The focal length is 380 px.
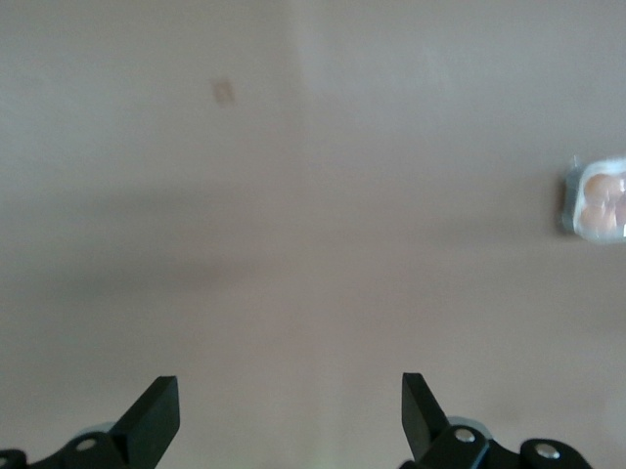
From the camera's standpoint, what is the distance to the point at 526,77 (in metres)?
0.50

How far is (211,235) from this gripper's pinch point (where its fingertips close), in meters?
0.38

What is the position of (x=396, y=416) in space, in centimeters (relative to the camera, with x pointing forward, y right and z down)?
(63.3, 13.5, 29.9)

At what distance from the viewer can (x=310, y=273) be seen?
548mm

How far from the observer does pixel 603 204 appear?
0.54m

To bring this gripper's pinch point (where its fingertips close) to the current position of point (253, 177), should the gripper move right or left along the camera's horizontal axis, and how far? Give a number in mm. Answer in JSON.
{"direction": "left", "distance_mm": 72}

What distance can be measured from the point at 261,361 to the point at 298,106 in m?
0.37

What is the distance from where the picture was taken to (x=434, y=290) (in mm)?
576

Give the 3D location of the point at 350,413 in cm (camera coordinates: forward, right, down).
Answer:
(62.1, 5.7, 28.9)

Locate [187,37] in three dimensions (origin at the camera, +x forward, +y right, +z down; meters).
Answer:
(0.450, -0.154, -0.241)

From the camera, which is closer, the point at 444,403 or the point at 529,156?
the point at 529,156

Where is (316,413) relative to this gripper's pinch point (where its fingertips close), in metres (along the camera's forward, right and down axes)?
(0.450, 0.011, 0.223)

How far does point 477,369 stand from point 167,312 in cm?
50.0

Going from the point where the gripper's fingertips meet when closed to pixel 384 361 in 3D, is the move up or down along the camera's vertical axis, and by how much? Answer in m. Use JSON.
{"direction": "down", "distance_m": 0.132}

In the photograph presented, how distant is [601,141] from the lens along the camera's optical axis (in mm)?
538

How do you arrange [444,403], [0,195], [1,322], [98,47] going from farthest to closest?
[444,403]
[1,322]
[0,195]
[98,47]

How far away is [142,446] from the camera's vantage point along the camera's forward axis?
119mm

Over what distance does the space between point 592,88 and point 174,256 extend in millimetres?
619

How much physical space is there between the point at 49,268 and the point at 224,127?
0.30 m

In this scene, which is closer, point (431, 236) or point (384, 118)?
point (384, 118)

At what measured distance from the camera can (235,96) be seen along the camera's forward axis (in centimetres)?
47.3

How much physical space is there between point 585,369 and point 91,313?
79.8cm

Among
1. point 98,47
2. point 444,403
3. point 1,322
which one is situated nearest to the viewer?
point 98,47

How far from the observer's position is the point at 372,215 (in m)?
0.53

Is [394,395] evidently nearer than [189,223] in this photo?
No

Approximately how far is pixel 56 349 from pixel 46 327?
3.5 centimetres

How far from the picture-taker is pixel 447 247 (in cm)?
55.9
